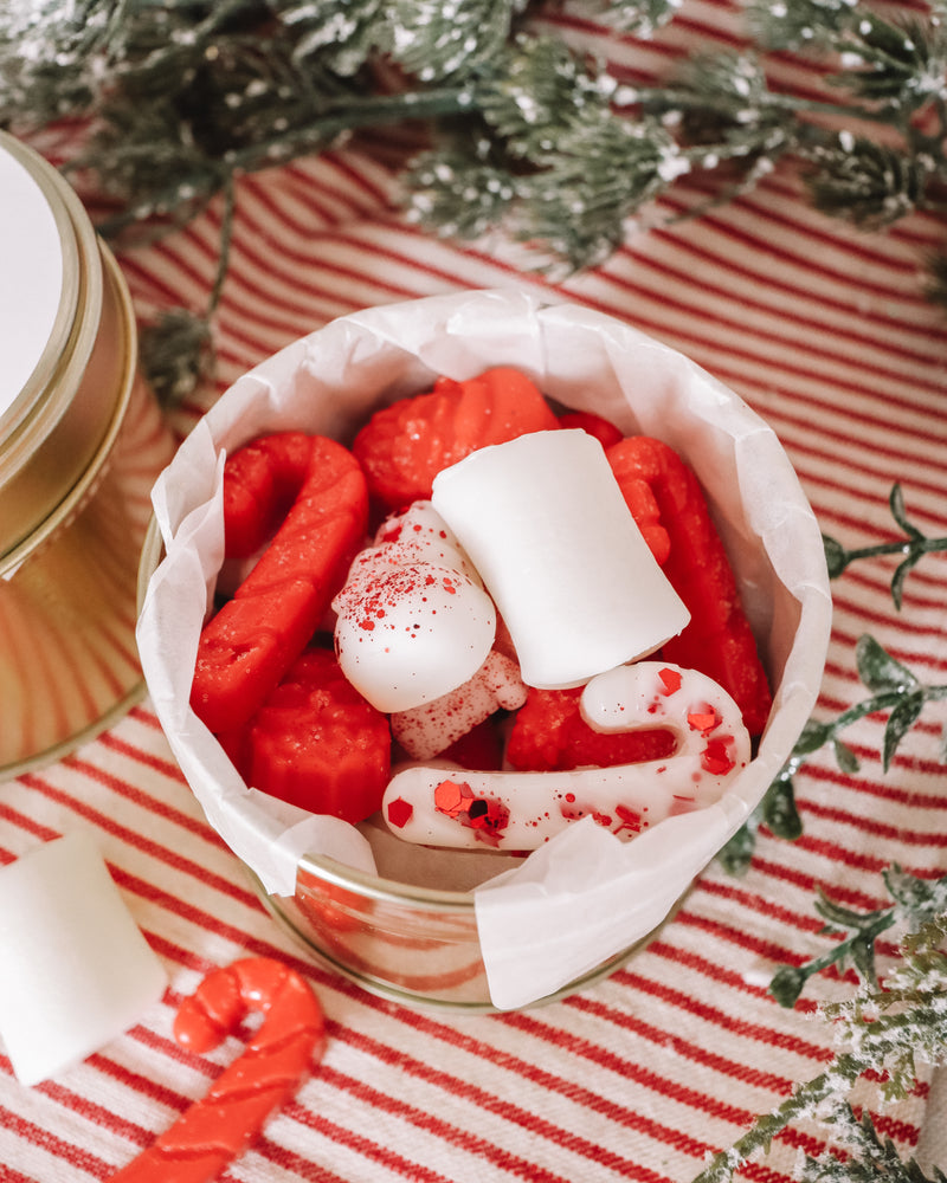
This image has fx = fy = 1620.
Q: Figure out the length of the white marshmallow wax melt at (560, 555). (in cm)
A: 2.9
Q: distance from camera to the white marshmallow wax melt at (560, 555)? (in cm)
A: 18.4
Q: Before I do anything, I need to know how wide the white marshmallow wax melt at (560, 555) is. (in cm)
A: 1.8
